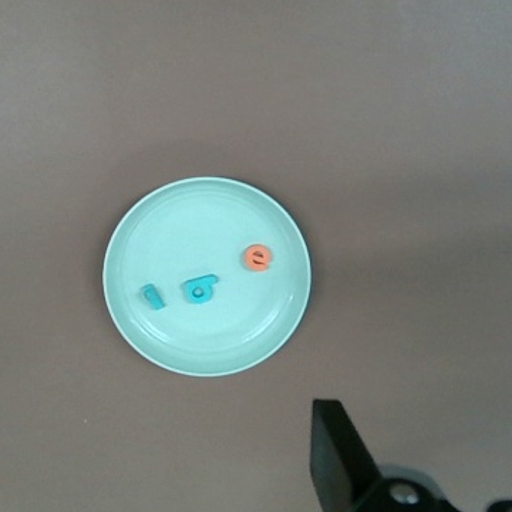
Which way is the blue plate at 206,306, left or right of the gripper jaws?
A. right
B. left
A
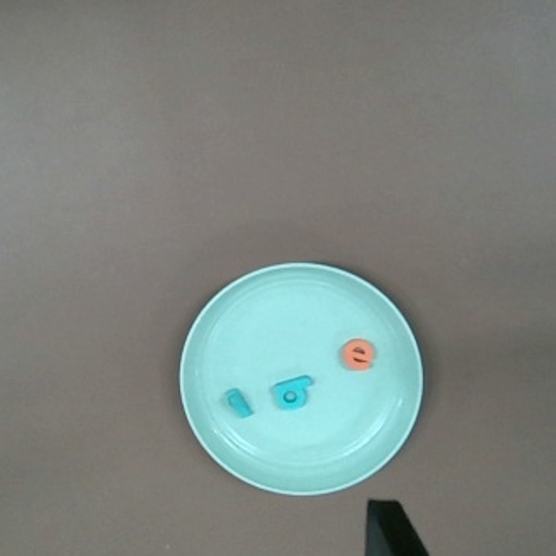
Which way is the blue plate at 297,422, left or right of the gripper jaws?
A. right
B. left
A
